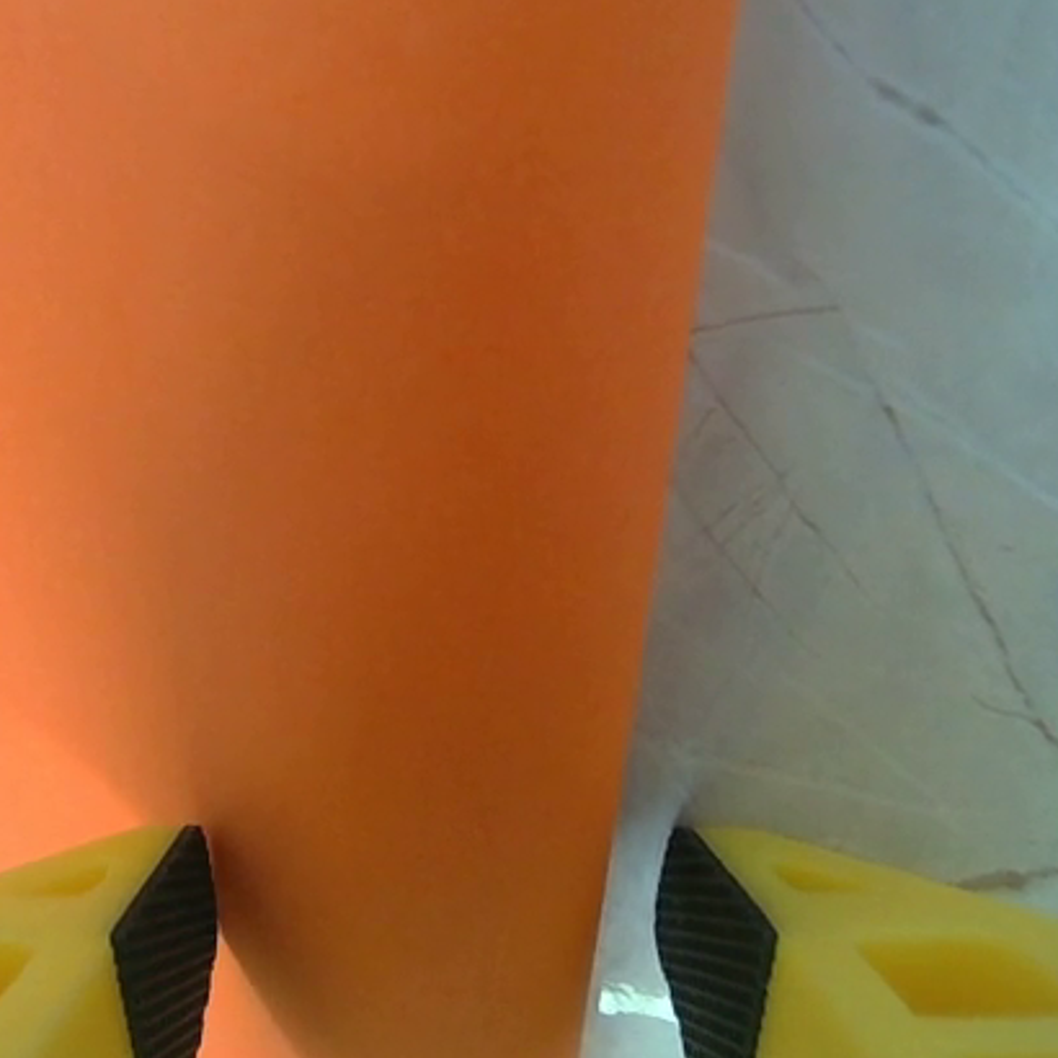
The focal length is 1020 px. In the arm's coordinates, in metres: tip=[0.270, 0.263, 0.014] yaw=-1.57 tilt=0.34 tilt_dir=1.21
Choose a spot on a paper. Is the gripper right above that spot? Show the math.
Paper: at (256, 388)
Where the gripper would land: (452, 850)
Offset right in the picture ≈ -0.017 m
Offset up in the picture ≈ 0.044 m
Picture right, in the arm's axes = (cos(yaw), sin(yaw)) = (cos(-1.57), sin(-1.57)) = (0.001, -1.000)
Picture up, in the arm's axes = (-sin(yaw), cos(yaw)) = (1.000, 0.001)
Move = offset right × picture right + offset up × picture up = -0.017 × (0.001, -1.000) + 0.044 × (1.000, 0.001) = (0.044, 0.017) m
Target = tip + move = (0.270, 0.263) + (0.044, 0.017) = (0.314, 0.280) m
Distance to move = √(0.044² + 0.017²) = 0.047 m
Lined up (within 0.02 m)? 0.047 ≥ 0.02, so no
